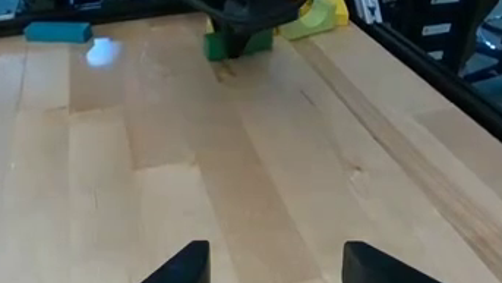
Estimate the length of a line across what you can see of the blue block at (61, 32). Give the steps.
Real size: about 7.7 cm
Opposite edges: (25, 32), (91, 32)
Apparent size = 91 - 25 = 66 px
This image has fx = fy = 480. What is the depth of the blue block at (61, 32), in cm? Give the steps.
Distance from the camera = focal length * real size / apparent size = 480 * 7.7 / 66 = 56.0 cm
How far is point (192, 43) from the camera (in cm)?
52.3
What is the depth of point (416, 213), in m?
0.31
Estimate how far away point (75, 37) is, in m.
0.53
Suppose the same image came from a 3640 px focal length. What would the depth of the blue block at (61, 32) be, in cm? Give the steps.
Distance from the camera = focal length * real size / apparent size = 3640 * 7.7 / 66 = 424.7 cm
